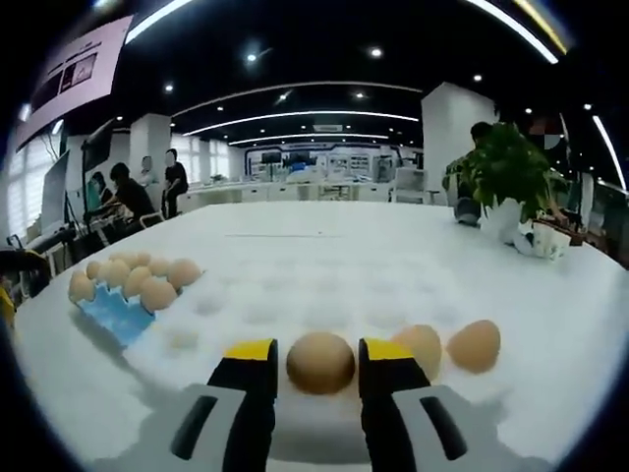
Operator: depth of the white dimpled tray at <324, 295> relative to pixel <262, 313>, how much more
[mm] Roughly is fine.
Robot: 32 mm
Operator: depth of pixel <306, 143> relative to pixel <163, 278>, how much more
[mm] Roughly is fine.
Robot: 4948 mm
Operator: depth of pixel <266, 135> relative to the brown egg at <321, 363>, how much more
[mm] Roughly is fine.
Robot: 4967 mm
Operator: depth of pixel <189, 222> relative to pixel <303, 315>, how much more
[mm] Roughly is fine.
Robot: 490 mm
Operator: How far off is pixel <187, 157> from whoever took this picture (mm)? Roughly is fine.
Robot: 4672 mm
Operator: I'm wondering how far the brown egg at <321, 363> is from pixel <163, 278>. [mm] Roughly is fine.
Robot: 214 mm
Operator: Work out how far the white dimpled tray at <324, 295> is from pixel <262, 313>. [mm] Roughly is fine.
Robot: 62 mm
